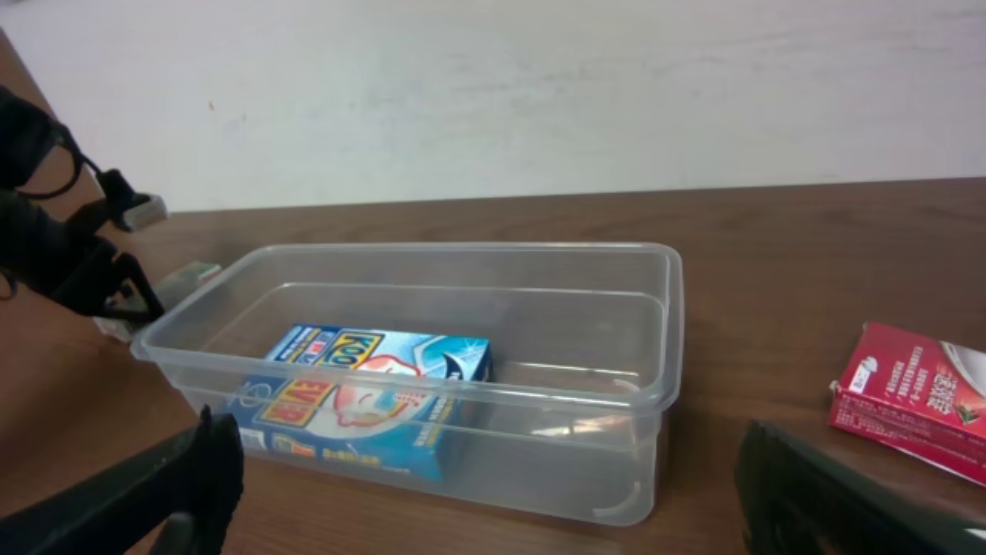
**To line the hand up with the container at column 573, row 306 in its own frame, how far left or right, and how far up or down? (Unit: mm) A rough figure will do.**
55 right, 85 down

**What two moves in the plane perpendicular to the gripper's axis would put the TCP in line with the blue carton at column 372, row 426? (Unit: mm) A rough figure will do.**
65 left, 120 down

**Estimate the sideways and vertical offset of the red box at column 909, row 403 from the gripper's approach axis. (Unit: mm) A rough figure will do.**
208 right, 88 down

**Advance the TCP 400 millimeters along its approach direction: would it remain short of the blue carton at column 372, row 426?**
No.

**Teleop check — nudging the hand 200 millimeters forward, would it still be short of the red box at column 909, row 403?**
No.

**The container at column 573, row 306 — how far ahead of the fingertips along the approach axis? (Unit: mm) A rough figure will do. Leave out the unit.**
223

